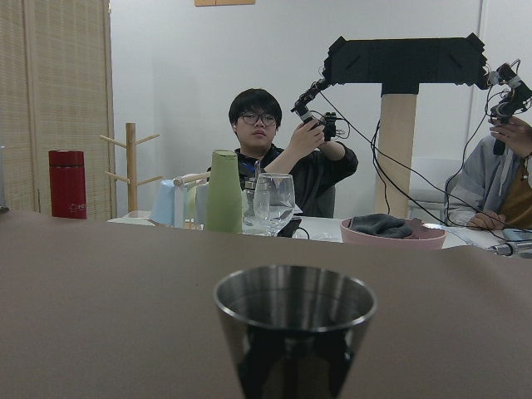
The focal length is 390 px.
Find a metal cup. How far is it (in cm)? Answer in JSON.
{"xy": [296, 336], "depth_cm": 16.6}
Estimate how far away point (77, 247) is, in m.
0.54
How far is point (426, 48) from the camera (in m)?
1.07
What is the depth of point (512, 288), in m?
0.43
